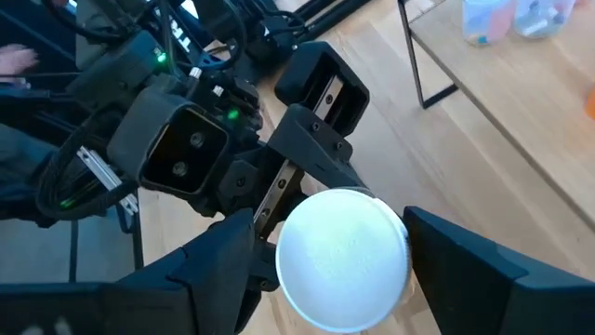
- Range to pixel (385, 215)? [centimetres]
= 9.5
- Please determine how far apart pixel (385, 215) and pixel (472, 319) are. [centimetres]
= 3.5
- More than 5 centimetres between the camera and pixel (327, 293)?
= yes
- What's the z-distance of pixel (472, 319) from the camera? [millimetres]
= 69
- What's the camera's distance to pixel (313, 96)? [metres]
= 0.184
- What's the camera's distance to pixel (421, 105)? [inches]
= 15.9
